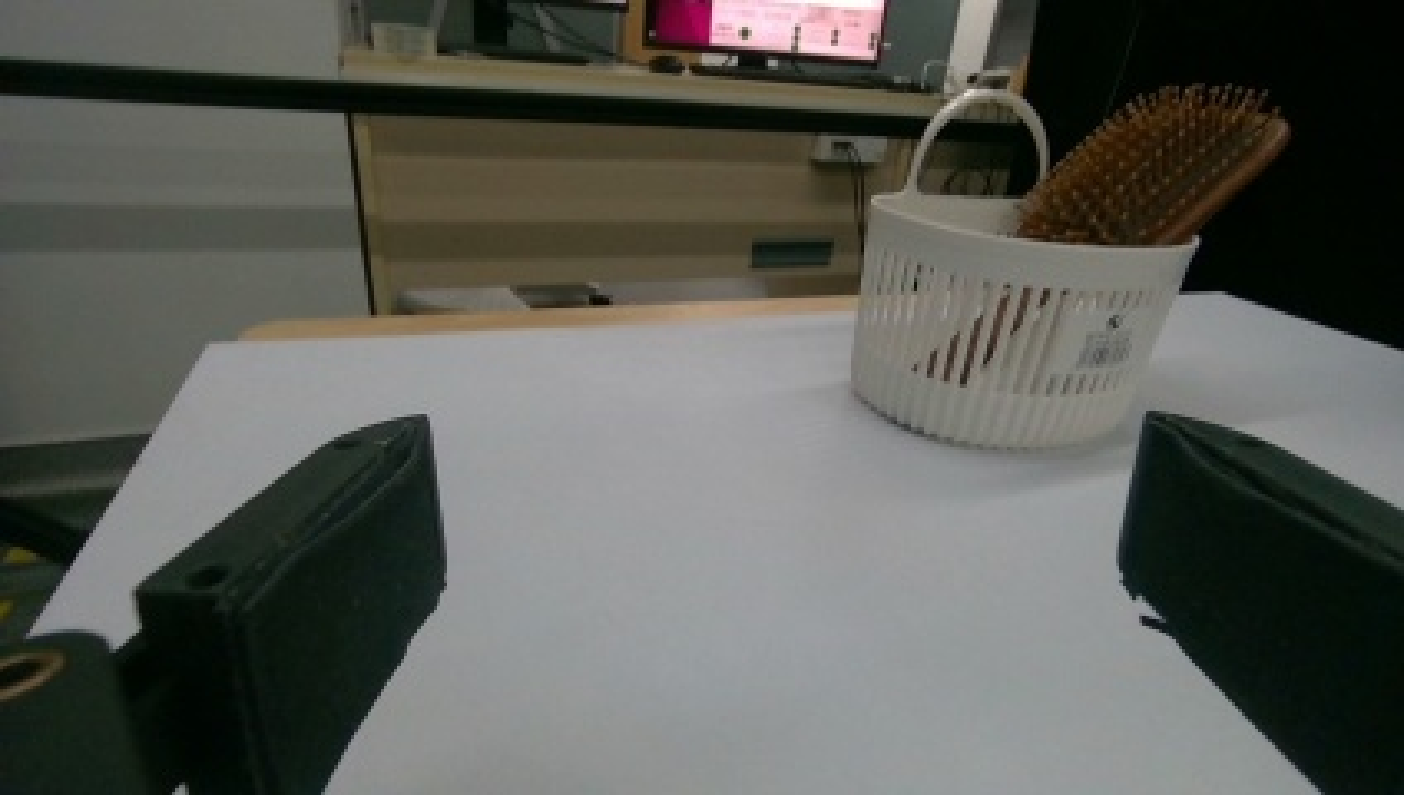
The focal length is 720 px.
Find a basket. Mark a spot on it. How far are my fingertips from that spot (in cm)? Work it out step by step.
Where the fingertips would meet: at (764, 445), depth ~ 11.4 cm
Basket: at (1008, 332), depth ~ 31.4 cm
Ahead = object depth - fingertip depth = 31.4 - 11.4 = 20.0 cm
Right of the fingertips ~ 12.4 cm
Down from the fingertips ~ -3.6 cm
Total distance = sqrt(ahead**2 + right**2 + down**2) = sqrt(20.0**2 + 12.4**2 + (-3.6)**2) = 23.8 cm
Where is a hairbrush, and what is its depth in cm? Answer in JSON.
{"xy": [1187, 144], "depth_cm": 35.8}
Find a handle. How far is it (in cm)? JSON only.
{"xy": [981, 94], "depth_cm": 37.1}
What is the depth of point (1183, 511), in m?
0.081
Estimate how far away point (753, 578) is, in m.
0.247
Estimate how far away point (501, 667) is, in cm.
20.2
